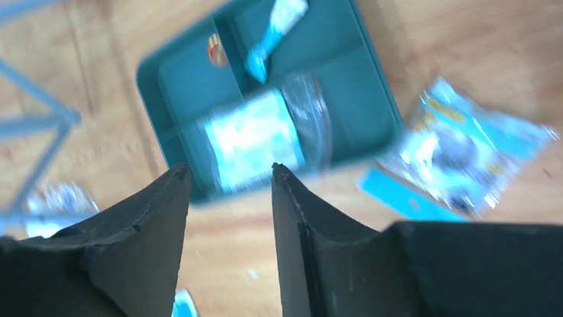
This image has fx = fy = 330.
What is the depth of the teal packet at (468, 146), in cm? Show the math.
Physical size ~ 6.9 cm
Edges: (437, 200), (490, 111)
Size in pixels = sqrt((490 - 437)**2 + (200 - 111)**2) = 104 px
Depth = focal length * physical size / size in pixels = 330 * 6.9 / 104 = 21.9 cm
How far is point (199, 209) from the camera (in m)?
0.354
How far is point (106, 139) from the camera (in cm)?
40.8
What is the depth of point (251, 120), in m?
0.295
